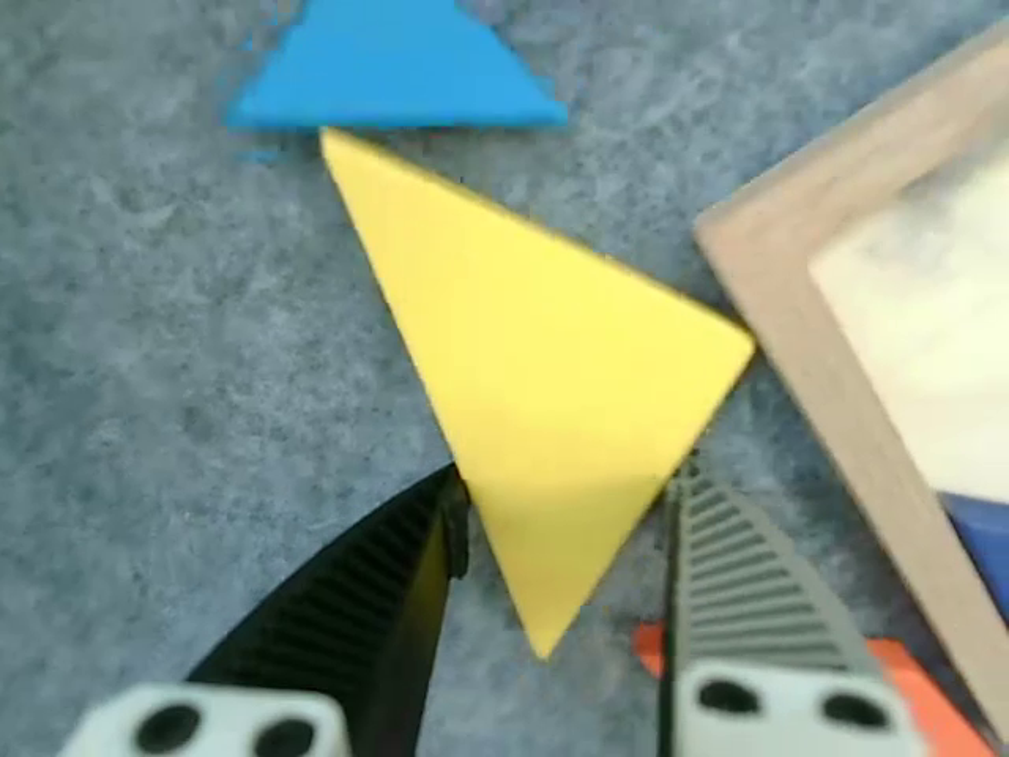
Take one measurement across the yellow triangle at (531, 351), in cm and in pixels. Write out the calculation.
Physical size ≈ 4.1 cm
Edge pixels: (428, 396), (676, 290)
Apparent size = √((676 - 428)² + (396 - 290)²) = 270 px
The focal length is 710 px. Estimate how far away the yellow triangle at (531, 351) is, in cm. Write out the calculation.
Distance from the camera = focal length × physical size / apparent size = 710 × 4.1 / 270 = 10.8 cm
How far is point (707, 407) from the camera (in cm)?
10.6
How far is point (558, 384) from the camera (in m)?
0.109
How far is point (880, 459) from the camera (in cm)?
10.8
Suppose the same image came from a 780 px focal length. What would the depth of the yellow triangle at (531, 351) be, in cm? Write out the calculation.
Distance from the camera = focal length × physical size / apparent size = 780 × 4.1 / 270 = 11.8 cm
